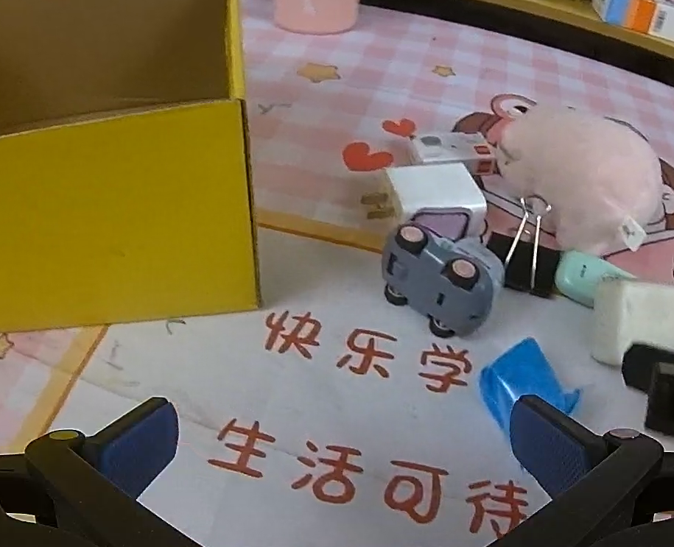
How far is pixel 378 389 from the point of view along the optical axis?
24.2 cm

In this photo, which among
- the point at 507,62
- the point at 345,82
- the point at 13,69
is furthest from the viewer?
the point at 507,62

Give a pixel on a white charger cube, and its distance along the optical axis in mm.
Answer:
[437, 196], 293 mm

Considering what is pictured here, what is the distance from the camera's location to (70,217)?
0.202 meters

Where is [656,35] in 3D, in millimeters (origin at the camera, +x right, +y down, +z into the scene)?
(348, -260, 486)

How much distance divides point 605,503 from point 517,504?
0.153m

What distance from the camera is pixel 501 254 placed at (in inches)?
11.13

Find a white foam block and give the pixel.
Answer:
(647, 322)

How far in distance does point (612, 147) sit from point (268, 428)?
0.744 ft

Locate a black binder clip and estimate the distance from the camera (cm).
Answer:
(525,263), 28.0 cm

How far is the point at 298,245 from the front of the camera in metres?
0.299

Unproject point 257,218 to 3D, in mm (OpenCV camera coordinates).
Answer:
(-46, -32, 313)

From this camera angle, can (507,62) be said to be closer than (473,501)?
No

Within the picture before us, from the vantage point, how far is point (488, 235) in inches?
12.37

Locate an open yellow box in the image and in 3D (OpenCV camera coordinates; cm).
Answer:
(50, 219), at (-11.6, -2.2, 20.1)

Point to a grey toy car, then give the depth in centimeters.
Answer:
[440,277], 24.4 centimeters

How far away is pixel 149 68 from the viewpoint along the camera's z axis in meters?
0.365

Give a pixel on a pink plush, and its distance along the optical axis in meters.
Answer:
(580, 174), 0.267 meters

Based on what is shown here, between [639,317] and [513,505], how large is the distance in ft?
0.346

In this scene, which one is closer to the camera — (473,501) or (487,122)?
(473,501)

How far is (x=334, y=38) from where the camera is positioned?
19.15 inches

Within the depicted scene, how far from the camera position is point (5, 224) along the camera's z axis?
19.7 cm
